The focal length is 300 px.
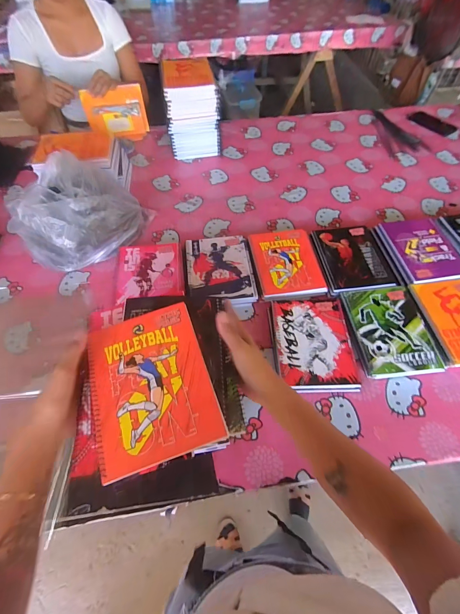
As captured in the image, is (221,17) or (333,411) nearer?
(333,411)

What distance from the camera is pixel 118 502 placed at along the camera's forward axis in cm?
50.8

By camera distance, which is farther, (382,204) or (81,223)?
(382,204)

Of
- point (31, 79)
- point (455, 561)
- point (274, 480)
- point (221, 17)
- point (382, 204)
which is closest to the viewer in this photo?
point (455, 561)

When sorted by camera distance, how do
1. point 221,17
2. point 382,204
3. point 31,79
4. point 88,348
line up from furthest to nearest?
point 221,17 > point 31,79 > point 382,204 > point 88,348

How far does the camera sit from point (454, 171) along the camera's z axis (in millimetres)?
980

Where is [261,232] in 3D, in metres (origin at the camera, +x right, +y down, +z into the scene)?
(0.087, -0.207, 0.847)

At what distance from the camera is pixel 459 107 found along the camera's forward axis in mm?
1211

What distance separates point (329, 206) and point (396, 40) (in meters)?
1.88

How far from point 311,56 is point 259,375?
241.5cm

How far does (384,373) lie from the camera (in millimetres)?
596

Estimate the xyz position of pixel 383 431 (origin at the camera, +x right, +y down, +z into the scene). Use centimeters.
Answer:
(28.5, 23.0, 56.2)

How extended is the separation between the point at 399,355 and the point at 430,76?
1934mm

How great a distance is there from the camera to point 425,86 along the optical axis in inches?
68.84

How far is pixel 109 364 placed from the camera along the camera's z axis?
1.326ft

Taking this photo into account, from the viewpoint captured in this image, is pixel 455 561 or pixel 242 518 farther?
pixel 242 518

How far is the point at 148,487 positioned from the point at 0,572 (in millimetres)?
251

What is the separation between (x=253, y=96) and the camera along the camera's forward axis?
2135mm

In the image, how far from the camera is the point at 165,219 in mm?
877

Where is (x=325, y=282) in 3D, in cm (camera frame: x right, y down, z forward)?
(22.6, -5.9, 71.8)

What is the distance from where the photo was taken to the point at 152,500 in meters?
0.51

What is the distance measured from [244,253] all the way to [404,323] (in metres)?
0.40

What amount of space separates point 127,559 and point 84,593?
171mm
